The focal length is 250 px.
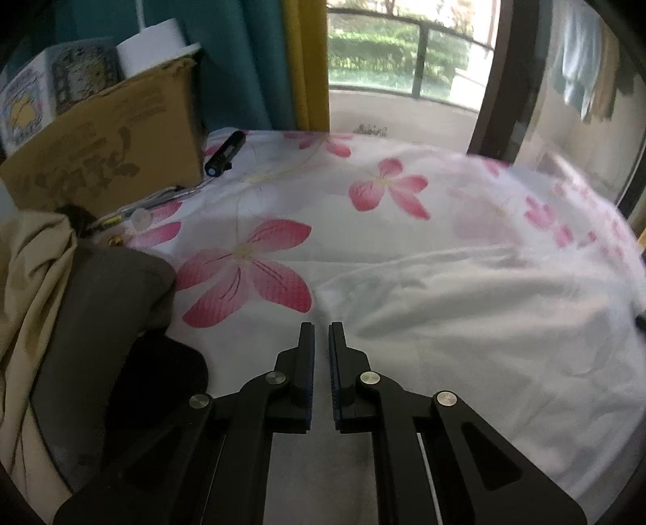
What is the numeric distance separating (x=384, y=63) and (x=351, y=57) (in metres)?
0.231

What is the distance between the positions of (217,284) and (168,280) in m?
0.033

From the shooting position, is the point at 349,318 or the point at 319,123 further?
the point at 319,123

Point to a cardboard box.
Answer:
[113,149]

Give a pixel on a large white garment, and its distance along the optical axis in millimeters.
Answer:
(484, 323), 134 millimeters

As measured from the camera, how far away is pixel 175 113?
0.151m

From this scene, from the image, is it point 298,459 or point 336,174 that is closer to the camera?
point 298,459

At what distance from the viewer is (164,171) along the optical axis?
0.187m

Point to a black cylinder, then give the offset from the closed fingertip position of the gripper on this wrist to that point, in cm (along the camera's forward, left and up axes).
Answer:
[224,152], offset (10.6, 10.4, 15.7)

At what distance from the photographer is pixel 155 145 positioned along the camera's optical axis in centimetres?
16.5

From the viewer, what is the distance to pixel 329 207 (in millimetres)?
206

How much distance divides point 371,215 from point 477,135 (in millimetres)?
345

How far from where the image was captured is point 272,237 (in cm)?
18.1

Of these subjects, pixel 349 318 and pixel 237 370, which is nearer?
pixel 237 370

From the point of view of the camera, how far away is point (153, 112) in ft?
0.458

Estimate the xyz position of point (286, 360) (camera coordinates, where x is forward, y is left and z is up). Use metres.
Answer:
(0.094, 0.014, -0.038)

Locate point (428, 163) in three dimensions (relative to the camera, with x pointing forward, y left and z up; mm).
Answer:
(275, -136, 128)

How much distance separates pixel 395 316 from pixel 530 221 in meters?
0.245

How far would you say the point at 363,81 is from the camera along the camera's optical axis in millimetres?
1352

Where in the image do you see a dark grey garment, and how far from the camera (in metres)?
(108, 306), 0.091 metres

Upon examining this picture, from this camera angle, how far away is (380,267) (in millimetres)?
167

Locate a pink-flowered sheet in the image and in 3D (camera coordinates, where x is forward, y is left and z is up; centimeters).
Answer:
(363,194), at (22.2, -3.9, 6.5)
